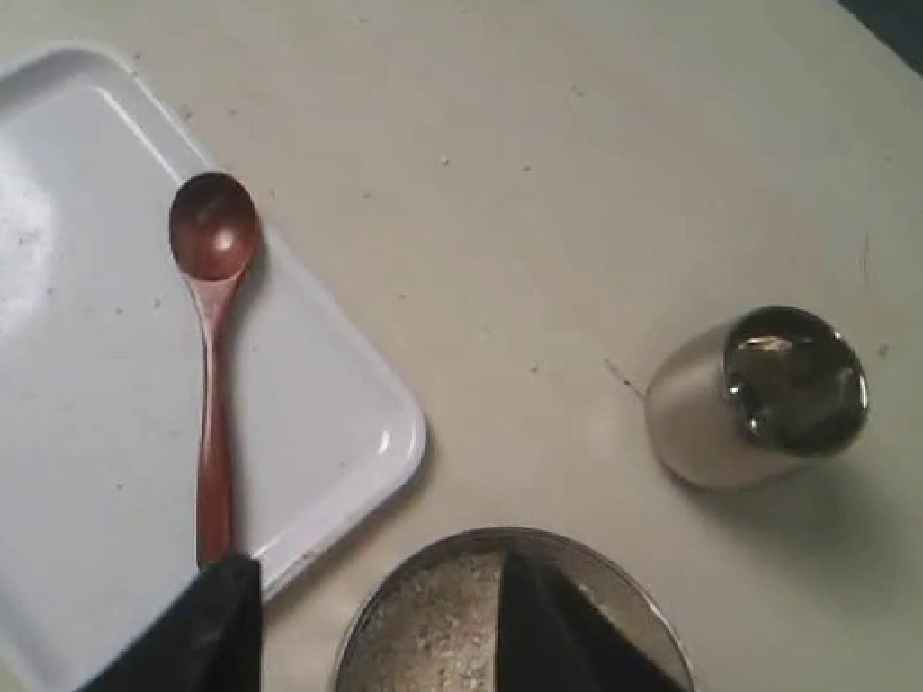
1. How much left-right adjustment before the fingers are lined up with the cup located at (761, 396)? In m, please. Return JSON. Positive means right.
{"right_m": 0.164}
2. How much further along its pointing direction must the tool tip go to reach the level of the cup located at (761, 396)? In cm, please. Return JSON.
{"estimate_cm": 25.6}
